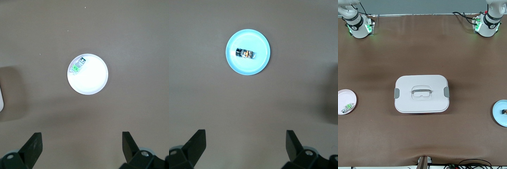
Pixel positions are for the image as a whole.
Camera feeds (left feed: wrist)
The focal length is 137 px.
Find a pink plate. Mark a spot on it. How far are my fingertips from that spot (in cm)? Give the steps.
Where the fingertips would meet: pixel (82, 134), depth ≈ 16.4 cm
Pink plate: pixel (92, 81), depth ≈ 63.4 cm
Ahead = object depth - fingertip depth = 63.4 - 16.4 = 47.0 cm
Right of the fingertips ≈ 1.6 cm
Down from the fingertips ≈ -7.8 cm
Total distance = √(ahead² + right² + down²) = √(47.0² + 1.6² + (-7.8)²) = 47.7 cm
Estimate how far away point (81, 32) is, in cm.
61.8
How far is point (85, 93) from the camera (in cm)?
62.9
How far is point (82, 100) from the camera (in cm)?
64.4
